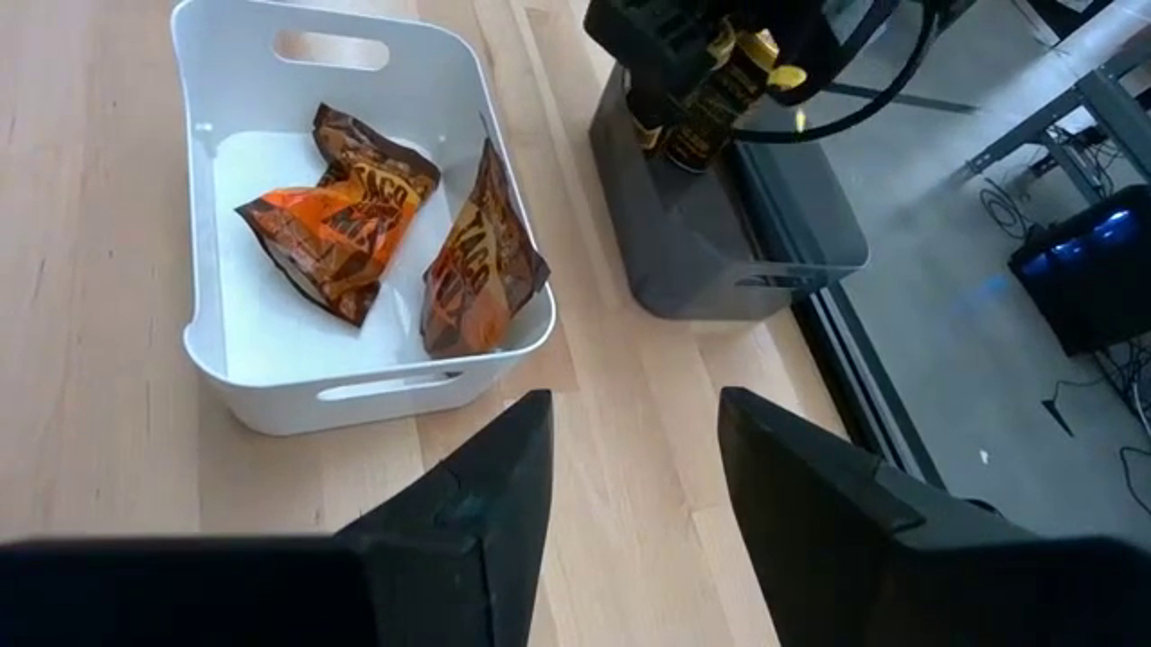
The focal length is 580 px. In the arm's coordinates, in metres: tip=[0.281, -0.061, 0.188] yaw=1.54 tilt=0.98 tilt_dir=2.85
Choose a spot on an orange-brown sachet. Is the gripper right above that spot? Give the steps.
Orange-brown sachet: at (330, 227)
Where the gripper would land: (435, 581)
Gap right in the picture ≈ -0.082 m
Gap up in the picture ≈ 0.155 m
Picture right, in the arm's axes = (cos(yaw), sin(yaw)) = (cos(1.54), sin(1.54)) = (0.031, 1.000)
Picture up, in the arm's axes = (-sin(yaw), cos(yaw)) = (-1.000, 0.031)
Move = gap right * picture right + gap up * picture up = -0.082 * (0.031, 1.000) + 0.155 * (-1.000, 0.031) = (-0.158, -0.077) m
Goal = tip + move = (0.281, -0.061) + (-0.158, -0.077) = (0.123, -0.138) m
Length of the move = sqrt((-0.158)^2 + (-0.077)^2) = 0.176 m
Lined up (within 0.02 m)? 0.176 >= 0.02, so no
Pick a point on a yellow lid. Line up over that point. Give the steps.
Yellow lid: at (758, 44)
Where the gripper would land: (435, 581)
Gap right in the picture ≈ 0.143 m
Gap up in the picture ≈ 0.316 m
Picture right, in the arm's axes = (cos(yaw), sin(yaw)) = (cos(1.54), sin(1.54)) = (0.031, 1.000)
Picture up, in the arm's axes = (-sin(yaw), cos(yaw)) = (-1.000, 0.031)
Move = gap right * picture right + gap up * picture up = 0.143 * (0.031, 1.000) + 0.316 * (-1.000, 0.031) = (-0.312, 0.153) m
Goal = tip + move = (0.281, -0.061) + (-0.312, 0.153) = (-0.031, 0.092) m
Length of the move = sqrt((-0.312)^2 + 0.153^2) = 0.347 m
Lined up already (within 0.02 m)? 0.347 >= 0.02, so no
